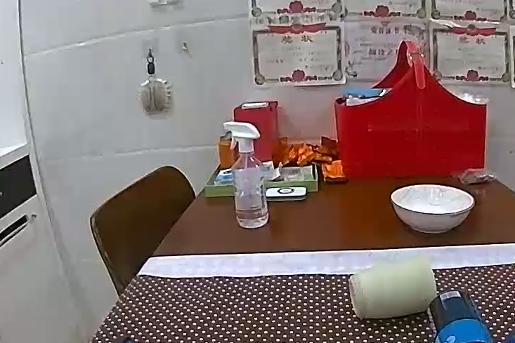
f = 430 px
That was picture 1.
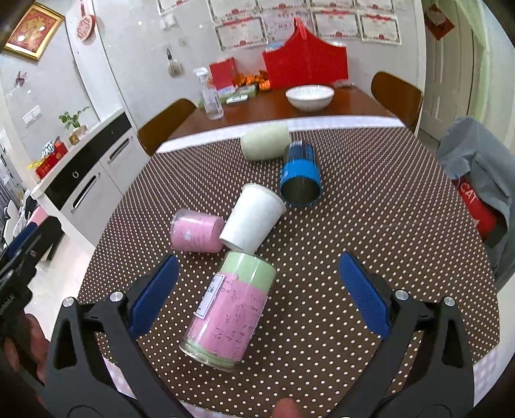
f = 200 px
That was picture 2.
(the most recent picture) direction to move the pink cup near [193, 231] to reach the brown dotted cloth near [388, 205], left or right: right
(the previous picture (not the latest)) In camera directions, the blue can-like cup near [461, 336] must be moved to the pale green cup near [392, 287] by 59 millimeters to the left, 38 millimeters up and 114 millimeters forward.
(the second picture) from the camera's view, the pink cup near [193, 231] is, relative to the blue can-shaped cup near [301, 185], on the left.
